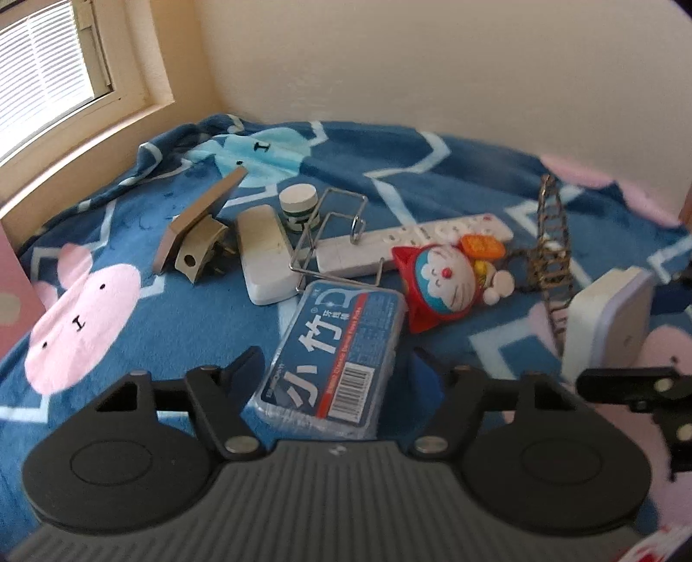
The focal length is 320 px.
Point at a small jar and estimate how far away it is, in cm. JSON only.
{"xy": [299, 199], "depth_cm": 25.1}
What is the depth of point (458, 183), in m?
0.296
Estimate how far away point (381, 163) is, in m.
0.337
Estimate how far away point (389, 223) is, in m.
0.260
